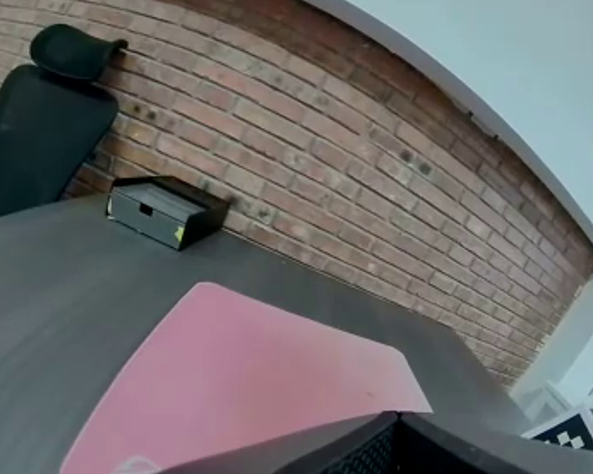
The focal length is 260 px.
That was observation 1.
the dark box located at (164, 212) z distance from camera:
56.4 centimeters.
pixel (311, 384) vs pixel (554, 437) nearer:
Pixel (554, 437).
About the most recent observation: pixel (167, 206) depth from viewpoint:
59.5 centimeters.
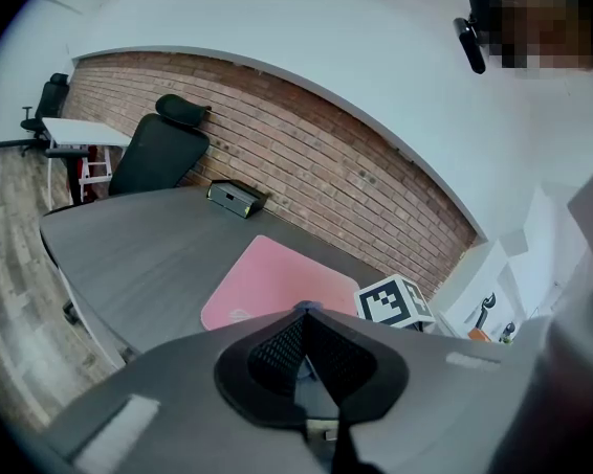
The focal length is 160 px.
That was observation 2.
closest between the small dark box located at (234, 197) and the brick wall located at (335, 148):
The small dark box.
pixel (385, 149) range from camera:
73.6 centimeters.
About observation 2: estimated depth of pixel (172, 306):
20.3 centimeters.
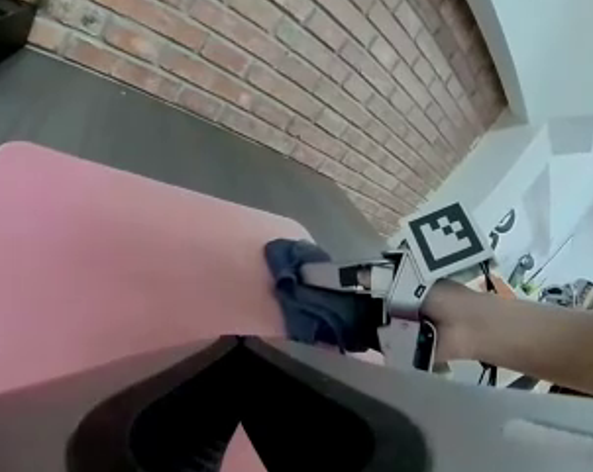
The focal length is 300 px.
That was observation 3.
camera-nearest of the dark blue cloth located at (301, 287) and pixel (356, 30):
The dark blue cloth located at (301, 287).
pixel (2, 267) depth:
13.8 centimeters.
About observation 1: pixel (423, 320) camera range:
78.1 centimeters.
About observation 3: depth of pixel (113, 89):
43.2 centimeters.
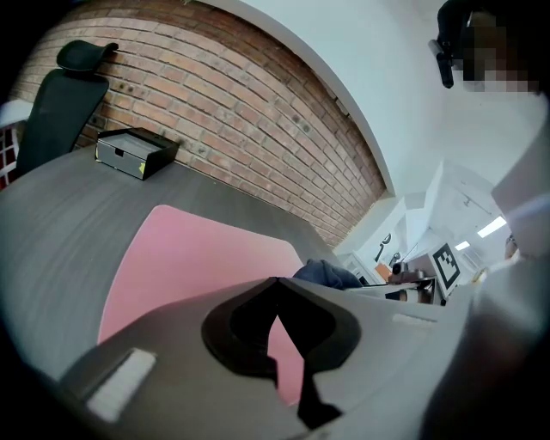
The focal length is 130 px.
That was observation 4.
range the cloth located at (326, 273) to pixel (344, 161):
82.0 centimeters.
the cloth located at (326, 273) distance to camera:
15.5 centimeters.
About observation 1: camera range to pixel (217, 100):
76.4 centimeters.
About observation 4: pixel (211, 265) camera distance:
22.7 centimeters.
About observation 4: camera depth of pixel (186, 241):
22.9 centimeters.
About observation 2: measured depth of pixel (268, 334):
7.2 centimeters.
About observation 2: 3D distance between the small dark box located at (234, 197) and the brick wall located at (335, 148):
57.0 centimeters.
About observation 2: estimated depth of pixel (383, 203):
83.5 centimeters.
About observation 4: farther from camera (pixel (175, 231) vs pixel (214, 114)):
Pixel (214, 114).
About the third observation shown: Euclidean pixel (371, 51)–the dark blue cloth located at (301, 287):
67.4 centimeters.
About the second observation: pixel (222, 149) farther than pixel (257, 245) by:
28.6 centimeters.
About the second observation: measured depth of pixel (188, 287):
24.7 centimeters.
